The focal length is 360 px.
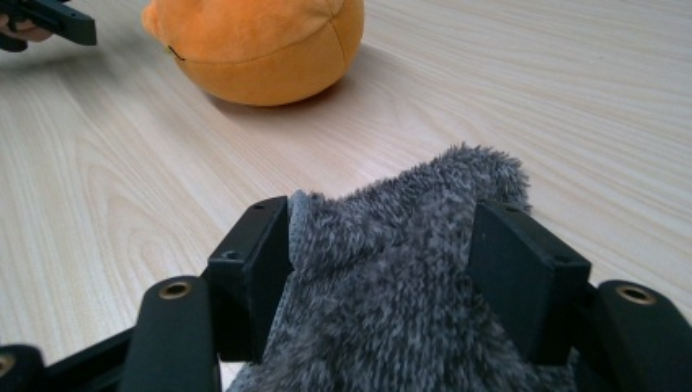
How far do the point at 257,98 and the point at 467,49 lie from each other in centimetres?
17.5

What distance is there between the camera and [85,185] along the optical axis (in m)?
0.228

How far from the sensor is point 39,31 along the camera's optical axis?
0.303 m

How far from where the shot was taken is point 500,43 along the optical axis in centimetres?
28.8

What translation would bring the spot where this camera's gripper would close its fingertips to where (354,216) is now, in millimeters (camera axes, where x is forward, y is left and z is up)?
(40, 5, 0)

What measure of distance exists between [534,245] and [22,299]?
0.230 m

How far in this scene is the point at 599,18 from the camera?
297mm

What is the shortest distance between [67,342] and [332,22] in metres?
0.210

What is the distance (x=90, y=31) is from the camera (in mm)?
259

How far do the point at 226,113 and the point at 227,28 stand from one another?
76mm

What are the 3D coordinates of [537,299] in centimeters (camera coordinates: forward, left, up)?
(6.9, -3.8, -2.0)

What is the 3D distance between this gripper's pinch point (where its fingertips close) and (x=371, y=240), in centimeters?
3.4

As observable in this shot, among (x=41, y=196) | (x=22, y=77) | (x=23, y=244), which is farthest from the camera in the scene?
(x=22, y=77)

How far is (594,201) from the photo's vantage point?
177 mm

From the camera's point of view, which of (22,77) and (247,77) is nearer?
(247,77)

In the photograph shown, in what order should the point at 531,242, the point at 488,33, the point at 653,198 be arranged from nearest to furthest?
1. the point at 531,242
2. the point at 653,198
3. the point at 488,33

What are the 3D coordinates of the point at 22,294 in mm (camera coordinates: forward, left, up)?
(178, 163, -50)

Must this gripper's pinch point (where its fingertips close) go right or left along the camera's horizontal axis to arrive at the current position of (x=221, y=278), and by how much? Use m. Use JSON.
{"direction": "left", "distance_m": 0.033}

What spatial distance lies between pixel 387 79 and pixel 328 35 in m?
0.074

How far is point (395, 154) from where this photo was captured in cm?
21.5

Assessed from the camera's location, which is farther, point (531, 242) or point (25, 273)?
point (25, 273)

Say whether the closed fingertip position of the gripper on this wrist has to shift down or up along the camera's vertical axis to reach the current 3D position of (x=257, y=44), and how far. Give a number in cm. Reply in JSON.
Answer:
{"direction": "up", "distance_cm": 9.5}

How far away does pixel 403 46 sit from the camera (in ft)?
0.989

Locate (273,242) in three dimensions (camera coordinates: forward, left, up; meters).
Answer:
(0.085, 0.017, -0.011)

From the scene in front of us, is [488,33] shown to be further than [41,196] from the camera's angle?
Yes

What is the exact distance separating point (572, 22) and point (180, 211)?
0.341m

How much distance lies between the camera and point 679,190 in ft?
0.577
